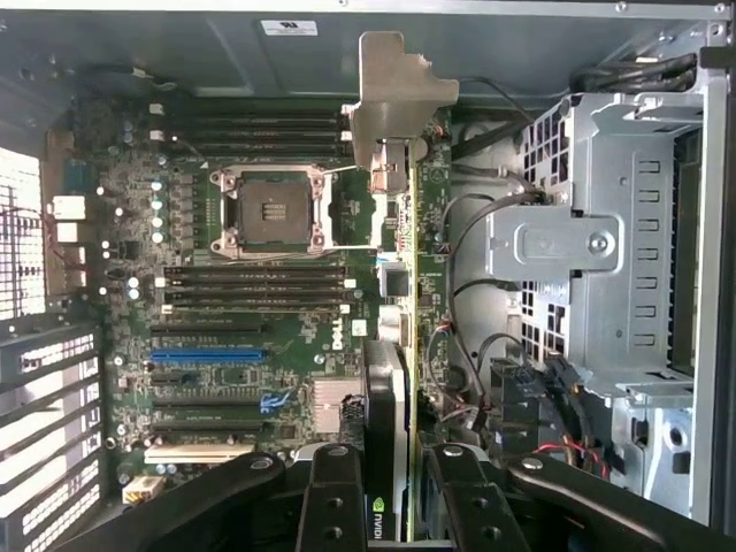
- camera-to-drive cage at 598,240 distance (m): 0.29
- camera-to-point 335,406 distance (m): 0.37
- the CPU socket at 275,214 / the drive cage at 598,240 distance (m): 0.24
